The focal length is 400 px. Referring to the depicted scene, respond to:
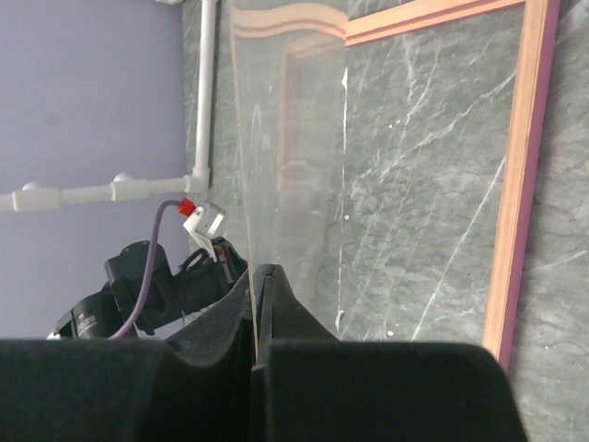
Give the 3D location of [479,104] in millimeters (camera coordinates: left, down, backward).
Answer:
(-159, -100, -346)

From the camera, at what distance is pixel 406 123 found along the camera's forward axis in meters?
0.409

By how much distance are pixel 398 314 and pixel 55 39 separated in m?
0.773

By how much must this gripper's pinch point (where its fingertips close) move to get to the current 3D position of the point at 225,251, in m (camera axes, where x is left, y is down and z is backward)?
(0.079, 0.022, -0.369)

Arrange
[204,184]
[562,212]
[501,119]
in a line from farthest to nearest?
[204,184], [501,119], [562,212]

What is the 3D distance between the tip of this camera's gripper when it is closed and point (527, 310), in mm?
277

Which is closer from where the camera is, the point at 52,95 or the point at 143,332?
the point at 143,332

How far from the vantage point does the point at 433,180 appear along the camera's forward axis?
390 mm

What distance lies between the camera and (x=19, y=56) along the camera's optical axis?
0.701 m

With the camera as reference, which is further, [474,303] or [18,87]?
[18,87]

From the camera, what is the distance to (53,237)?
0.778 meters

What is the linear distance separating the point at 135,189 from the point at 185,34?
1.182 feet

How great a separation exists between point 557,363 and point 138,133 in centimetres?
81.1

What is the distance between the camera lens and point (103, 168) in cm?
81.3

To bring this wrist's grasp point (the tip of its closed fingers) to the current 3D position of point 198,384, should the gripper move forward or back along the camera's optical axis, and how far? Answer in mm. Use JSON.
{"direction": "back", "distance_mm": 104}

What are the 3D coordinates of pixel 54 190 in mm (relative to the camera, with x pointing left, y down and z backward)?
(390, -50, -633)

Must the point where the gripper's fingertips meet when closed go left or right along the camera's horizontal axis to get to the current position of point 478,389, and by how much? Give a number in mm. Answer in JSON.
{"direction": "right", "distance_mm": 25}

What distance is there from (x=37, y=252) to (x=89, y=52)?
40.9 cm

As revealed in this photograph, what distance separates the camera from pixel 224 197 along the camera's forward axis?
2.464 feet

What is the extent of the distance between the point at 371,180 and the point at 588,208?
20.9cm

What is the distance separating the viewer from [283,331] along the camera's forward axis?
3.23 inches

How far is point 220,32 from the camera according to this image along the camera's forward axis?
2.309 feet

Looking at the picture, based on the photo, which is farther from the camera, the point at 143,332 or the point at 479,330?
the point at 143,332

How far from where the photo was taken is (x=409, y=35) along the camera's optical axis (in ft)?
1.300

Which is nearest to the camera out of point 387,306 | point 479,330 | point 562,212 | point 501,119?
point 562,212

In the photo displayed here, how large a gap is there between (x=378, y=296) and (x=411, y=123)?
7.67 inches

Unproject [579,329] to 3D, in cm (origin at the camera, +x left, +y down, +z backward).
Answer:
(-21.2, 8.1, -30.3)
